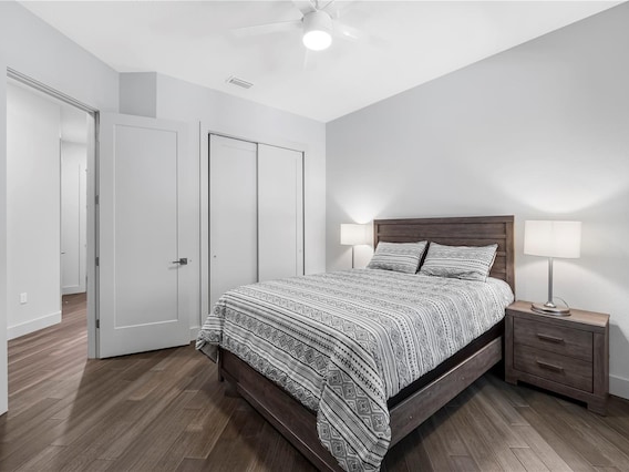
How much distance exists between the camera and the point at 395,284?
251 centimetres

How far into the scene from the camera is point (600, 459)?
1614 mm

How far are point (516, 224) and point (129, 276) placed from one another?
3.69 metres

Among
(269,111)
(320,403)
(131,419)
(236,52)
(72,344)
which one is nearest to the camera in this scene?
(320,403)

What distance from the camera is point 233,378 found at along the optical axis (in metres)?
2.31

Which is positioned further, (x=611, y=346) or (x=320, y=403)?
(x=611, y=346)

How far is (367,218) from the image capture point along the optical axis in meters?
4.21

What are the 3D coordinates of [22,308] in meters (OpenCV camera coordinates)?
(-3.41, 0.85, 3.79)

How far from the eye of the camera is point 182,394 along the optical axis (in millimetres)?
2368

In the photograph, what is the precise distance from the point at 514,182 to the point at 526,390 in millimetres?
1742

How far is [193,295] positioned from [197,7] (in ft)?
8.86

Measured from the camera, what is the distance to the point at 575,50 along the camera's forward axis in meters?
2.41

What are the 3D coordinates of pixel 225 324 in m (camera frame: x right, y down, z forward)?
(-0.65, 0.64, 2.31)

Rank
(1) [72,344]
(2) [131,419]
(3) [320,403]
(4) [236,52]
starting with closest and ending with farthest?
(3) [320,403] < (2) [131,419] < (4) [236,52] < (1) [72,344]

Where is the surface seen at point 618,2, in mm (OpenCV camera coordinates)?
(2206, -1690, 2187)

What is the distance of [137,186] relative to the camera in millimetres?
3147

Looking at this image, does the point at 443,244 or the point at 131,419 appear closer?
the point at 131,419

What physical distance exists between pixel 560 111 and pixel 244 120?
10.7ft

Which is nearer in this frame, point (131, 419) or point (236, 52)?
point (131, 419)

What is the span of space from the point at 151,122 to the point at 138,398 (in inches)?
98.2

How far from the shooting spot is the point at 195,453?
1736 mm

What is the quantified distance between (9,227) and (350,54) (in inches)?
168

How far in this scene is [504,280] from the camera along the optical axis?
2783 millimetres
